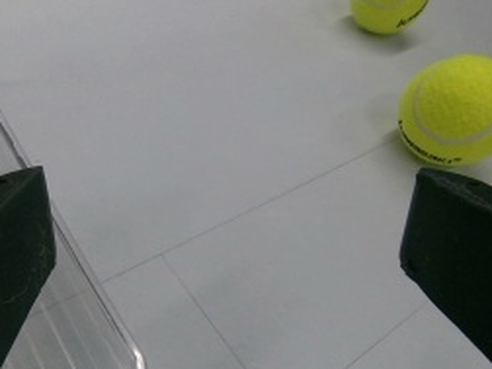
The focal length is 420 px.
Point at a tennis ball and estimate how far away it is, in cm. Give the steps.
Position in the image: (463, 102)
Edge pixels: (461, 55), (461, 163)
Apparent size = 163 - 55 = 108 px
Real size ~ 6.2 cm
Distance = focal length * real size / apparent size = 420 * 6.2 / 108 = 24.1 cm
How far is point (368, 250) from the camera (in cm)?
22.2
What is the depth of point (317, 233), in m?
0.224
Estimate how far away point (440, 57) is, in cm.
37.4
